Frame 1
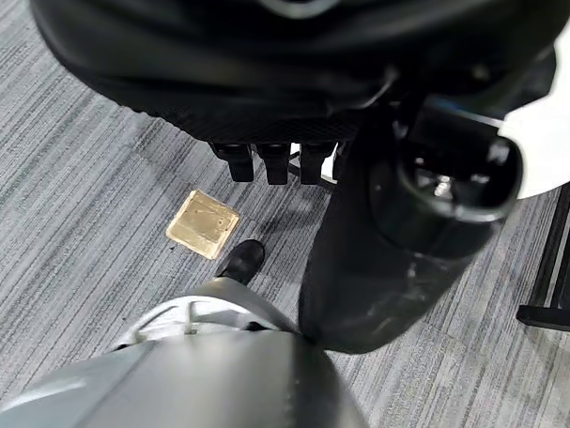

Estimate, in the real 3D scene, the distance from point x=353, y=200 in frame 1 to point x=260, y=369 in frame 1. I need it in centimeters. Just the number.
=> 7
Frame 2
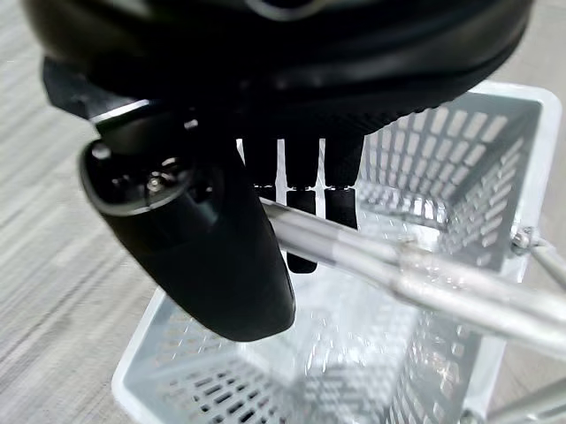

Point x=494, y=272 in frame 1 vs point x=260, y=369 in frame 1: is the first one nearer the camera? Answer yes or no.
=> No.
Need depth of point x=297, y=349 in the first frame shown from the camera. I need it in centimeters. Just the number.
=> 11
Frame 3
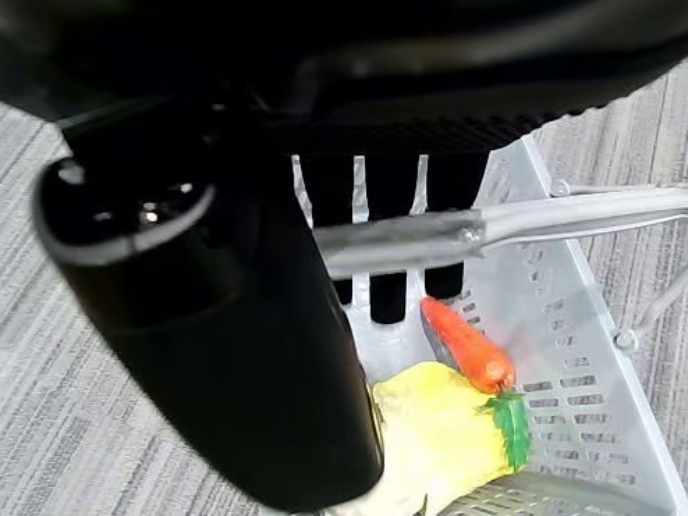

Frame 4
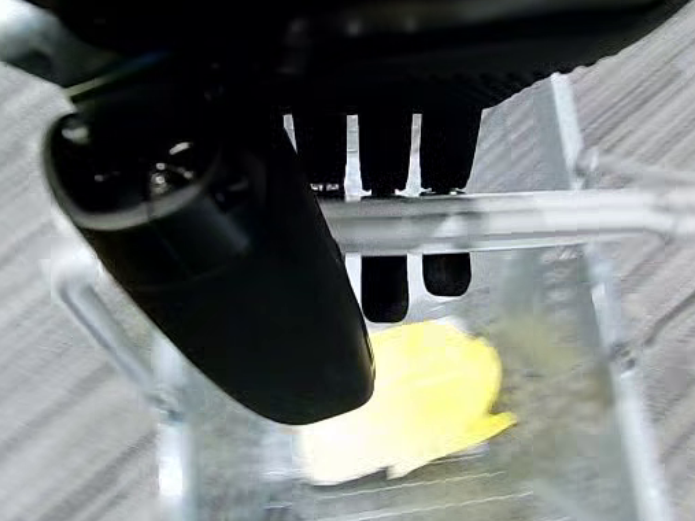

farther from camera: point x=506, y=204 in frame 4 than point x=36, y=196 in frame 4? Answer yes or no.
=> No.
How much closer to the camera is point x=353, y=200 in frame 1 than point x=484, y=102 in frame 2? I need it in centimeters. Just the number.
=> 17
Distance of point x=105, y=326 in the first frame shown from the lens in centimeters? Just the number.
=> 56
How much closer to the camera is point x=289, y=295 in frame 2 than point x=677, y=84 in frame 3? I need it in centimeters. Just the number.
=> 70
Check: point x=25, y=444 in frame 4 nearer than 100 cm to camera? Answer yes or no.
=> Yes.
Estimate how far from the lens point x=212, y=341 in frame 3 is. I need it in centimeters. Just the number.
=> 6
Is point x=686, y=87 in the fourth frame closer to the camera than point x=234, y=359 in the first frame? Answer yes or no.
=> No.
